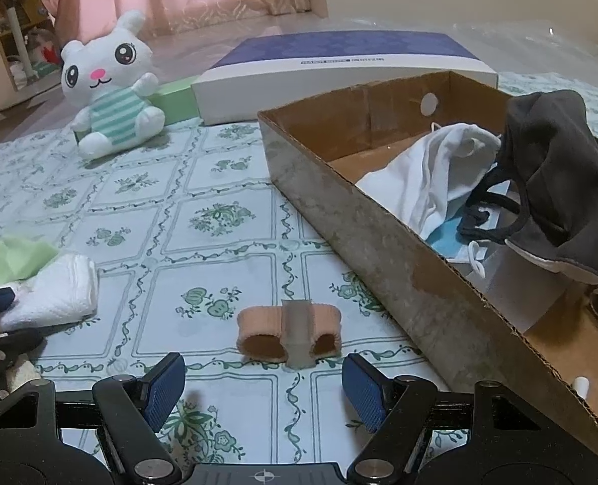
estimated depth of the spot at pixel (501, 369) (cm):
12
range to the spot at pixel (527, 31) (cm):
94
the spot at pixel (241, 12) → the spot at pixel (361, 268) length (cm):
192
the spot at pixel (527, 31) distance from the spot at pixel (550, 138) (cm):
121
true distance the spot at pixel (531, 358) to the spot at pixel (210, 28) (cm):
182
